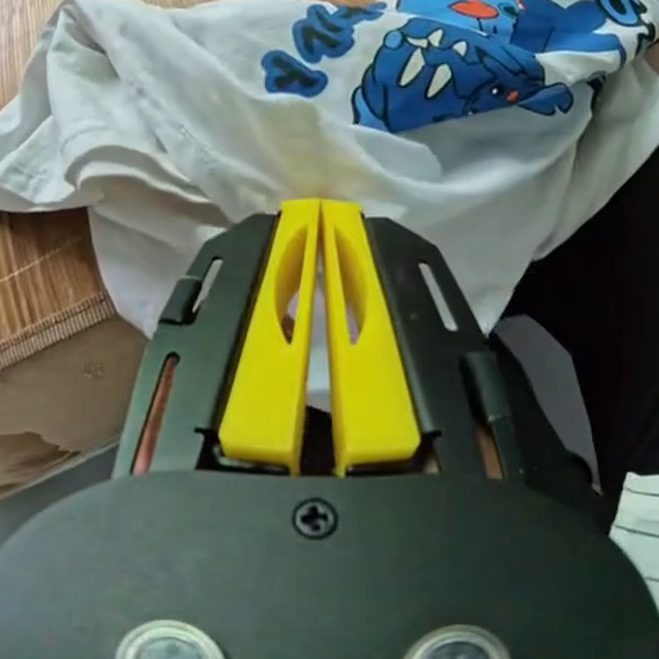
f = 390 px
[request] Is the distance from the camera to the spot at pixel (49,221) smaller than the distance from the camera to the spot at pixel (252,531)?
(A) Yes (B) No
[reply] B
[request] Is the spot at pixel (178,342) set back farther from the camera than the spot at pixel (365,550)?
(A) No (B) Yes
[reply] B
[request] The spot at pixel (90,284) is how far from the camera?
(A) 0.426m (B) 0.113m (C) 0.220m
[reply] C
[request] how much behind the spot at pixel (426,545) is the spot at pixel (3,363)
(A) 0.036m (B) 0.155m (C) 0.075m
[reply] B
